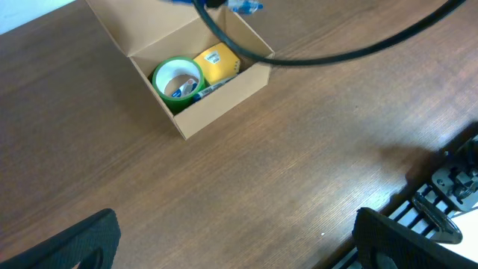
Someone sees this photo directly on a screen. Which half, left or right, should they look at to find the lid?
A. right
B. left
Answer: B. left
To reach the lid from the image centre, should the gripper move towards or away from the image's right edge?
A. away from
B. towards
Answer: A. away from
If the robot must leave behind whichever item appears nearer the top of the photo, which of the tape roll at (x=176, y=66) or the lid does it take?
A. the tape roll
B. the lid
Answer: A. the tape roll
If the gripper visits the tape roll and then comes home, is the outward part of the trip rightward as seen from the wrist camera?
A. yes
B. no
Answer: B. no
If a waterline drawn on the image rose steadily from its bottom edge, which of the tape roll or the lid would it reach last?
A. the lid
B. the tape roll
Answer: A. the lid
